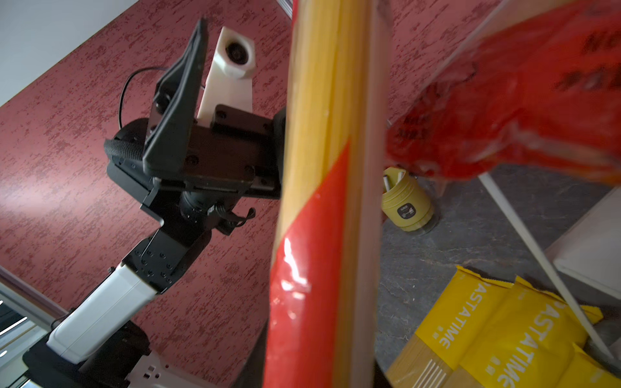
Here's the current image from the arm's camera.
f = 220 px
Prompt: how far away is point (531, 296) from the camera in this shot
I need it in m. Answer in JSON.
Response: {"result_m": 0.301}

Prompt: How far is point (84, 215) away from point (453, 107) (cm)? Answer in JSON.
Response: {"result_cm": 80.2}

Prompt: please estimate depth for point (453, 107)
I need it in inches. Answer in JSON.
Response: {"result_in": 4.2}

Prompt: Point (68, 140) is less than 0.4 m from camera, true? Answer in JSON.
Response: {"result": false}

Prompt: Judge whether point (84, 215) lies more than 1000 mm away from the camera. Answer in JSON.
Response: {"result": false}

